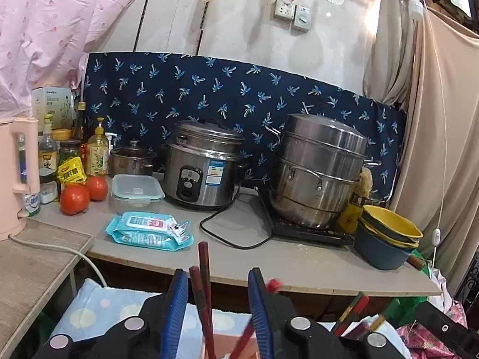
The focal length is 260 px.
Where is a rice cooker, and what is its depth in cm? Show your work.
Location: (202, 165)
Endpoints: (195, 208), (207, 124)
Apparent size = √((207 − 195)² + (208 − 124)²) = 85 px
Real size ≈ 25.7 cm
Depth = focal length × real size ÷ apparent size = 260 × 25.7 ÷ 85 = 78.6 cm
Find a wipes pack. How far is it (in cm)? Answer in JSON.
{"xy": [150, 229], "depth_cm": 55.9}
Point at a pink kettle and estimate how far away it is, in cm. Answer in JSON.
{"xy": [2, 180], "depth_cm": 36.7}
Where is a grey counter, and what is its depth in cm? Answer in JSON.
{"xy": [299, 259], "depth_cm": 65.0}
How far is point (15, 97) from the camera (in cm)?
54.9
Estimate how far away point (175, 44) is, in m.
0.94
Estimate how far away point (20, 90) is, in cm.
58.2
